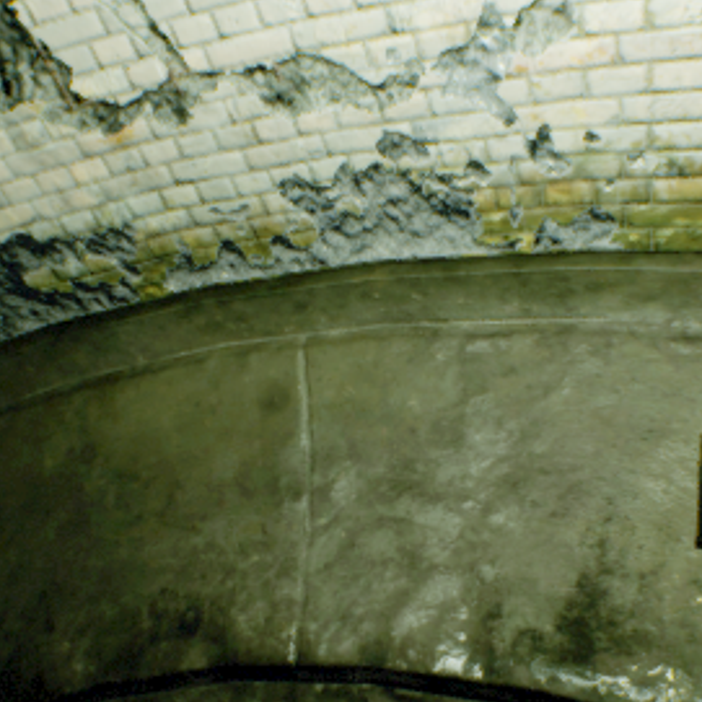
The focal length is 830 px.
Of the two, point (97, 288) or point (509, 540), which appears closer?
point (509, 540)

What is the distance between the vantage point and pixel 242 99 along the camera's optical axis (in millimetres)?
3156

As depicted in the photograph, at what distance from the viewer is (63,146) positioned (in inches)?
132

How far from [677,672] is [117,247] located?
2.69 metres

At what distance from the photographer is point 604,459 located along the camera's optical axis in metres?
2.89

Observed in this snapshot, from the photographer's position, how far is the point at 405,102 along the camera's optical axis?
301 centimetres

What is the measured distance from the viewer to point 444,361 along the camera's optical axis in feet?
10.9

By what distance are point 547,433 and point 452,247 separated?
2.69 feet

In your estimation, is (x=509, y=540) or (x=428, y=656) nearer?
(x=428, y=656)

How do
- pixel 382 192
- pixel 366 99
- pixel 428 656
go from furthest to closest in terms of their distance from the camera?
pixel 382 192, pixel 366 99, pixel 428 656

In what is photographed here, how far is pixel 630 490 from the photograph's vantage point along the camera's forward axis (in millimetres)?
2799

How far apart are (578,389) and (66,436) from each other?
2.21 meters

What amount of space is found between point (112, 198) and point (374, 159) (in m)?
1.07

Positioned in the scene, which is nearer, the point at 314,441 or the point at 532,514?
the point at 532,514

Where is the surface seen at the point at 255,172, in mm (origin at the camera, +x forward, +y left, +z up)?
(3325, 360, 639)

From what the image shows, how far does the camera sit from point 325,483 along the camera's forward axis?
10.7 feet

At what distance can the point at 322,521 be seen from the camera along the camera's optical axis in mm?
3144

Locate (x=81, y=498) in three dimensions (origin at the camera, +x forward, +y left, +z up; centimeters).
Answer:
(354, 116, -66)

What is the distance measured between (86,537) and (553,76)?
8.11 ft

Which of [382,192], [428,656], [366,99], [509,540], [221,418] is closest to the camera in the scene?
[428,656]

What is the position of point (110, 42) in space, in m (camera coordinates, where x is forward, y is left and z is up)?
(3.12, 0.83, 1.02)

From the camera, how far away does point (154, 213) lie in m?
3.51

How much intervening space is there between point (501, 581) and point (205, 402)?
5.04 ft
